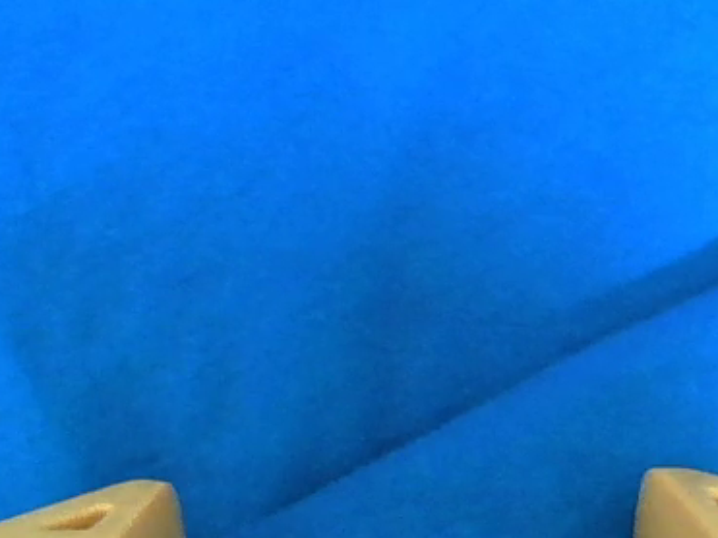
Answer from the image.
Is 74 mm more than the distance from the fingertips to the blue cloth @ column 389, row 163? Write 1 for yes and 0 for no. -> 1
